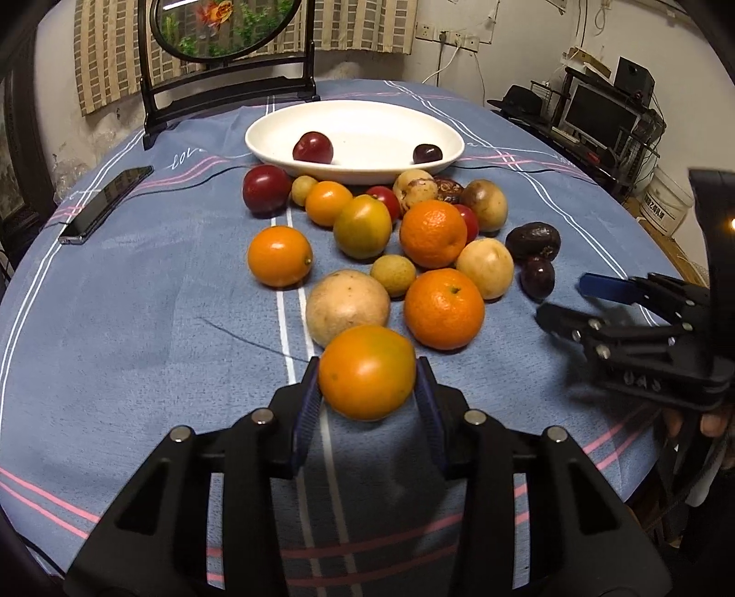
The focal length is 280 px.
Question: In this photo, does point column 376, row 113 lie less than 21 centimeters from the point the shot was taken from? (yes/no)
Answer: No.

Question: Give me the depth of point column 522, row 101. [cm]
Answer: 93.5 centimeters, roughly.

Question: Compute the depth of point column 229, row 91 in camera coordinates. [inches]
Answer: 16.0 inches.

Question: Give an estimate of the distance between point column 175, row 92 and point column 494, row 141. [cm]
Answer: 121.0 centimeters

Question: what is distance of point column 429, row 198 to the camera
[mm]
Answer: I'd estimate 205 millimeters.

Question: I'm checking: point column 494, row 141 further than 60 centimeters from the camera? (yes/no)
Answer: No.

